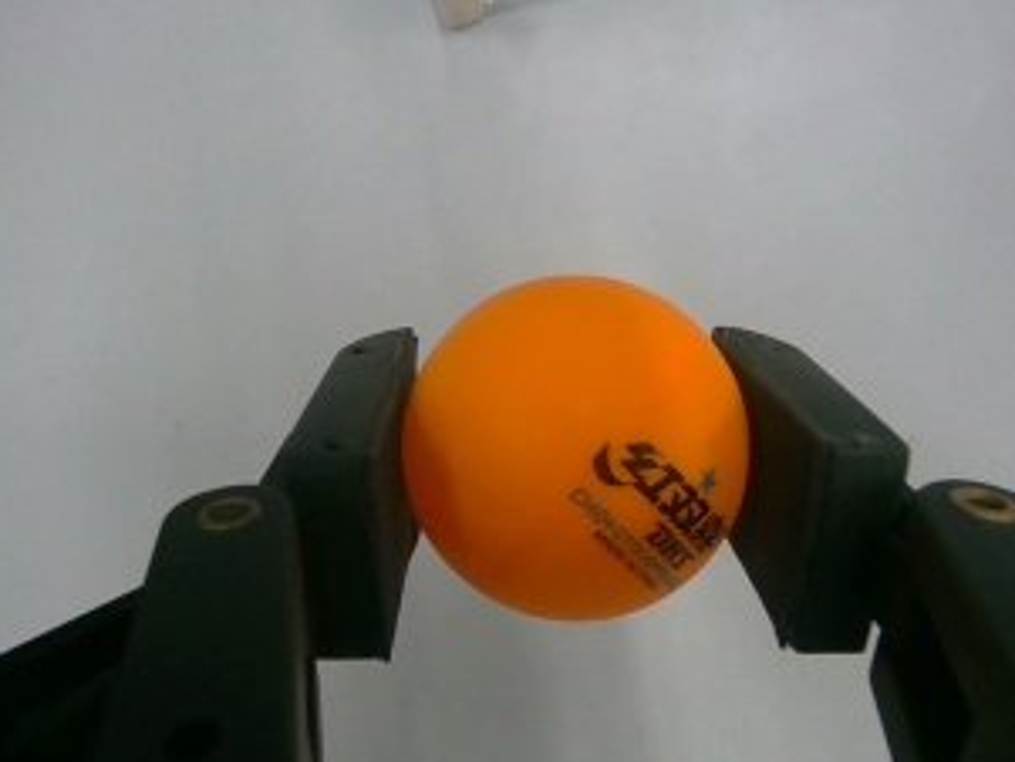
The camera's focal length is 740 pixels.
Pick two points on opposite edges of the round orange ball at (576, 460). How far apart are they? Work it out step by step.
Real span ≈ 4.3 cm
Endpoints: (576, 278), (576, 618)
Apparent span = 618 − 278 = 340 px
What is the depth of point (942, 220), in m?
0.181
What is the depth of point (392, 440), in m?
0.087
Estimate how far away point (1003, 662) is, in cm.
5.4
